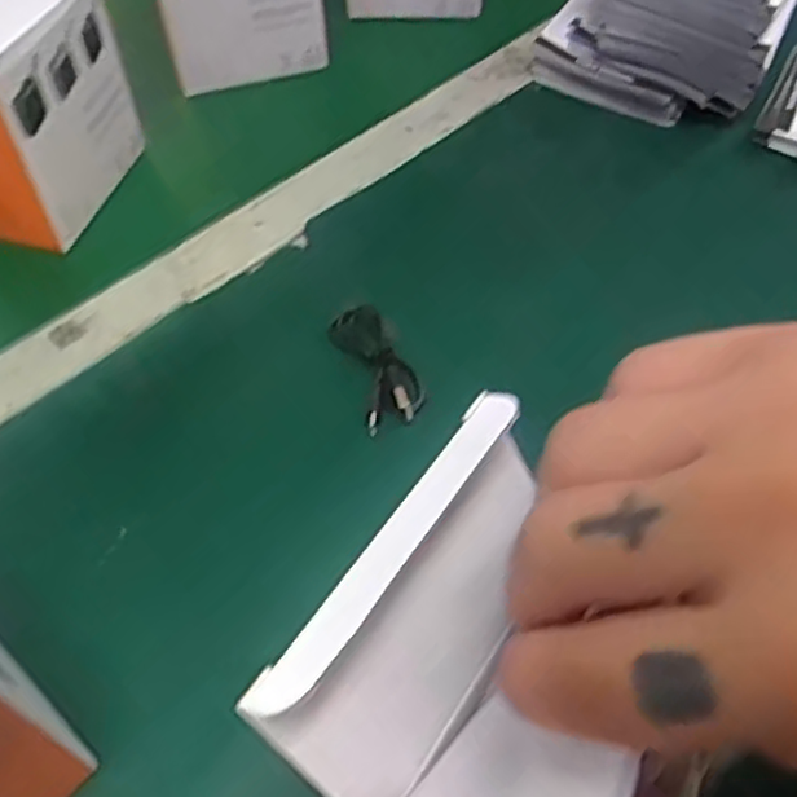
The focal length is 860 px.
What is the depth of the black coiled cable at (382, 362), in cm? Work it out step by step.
Opposite edges: (359, 304), (408, 423)
Actual size ≈ 6.5 cm
Size in the image = sqrt((408 - 359)^2 + (423 - 304)^2) = 129 px
Distance = focal length * actual size / size in the image = 860 * 6.5 / 129 = 43.3 cm
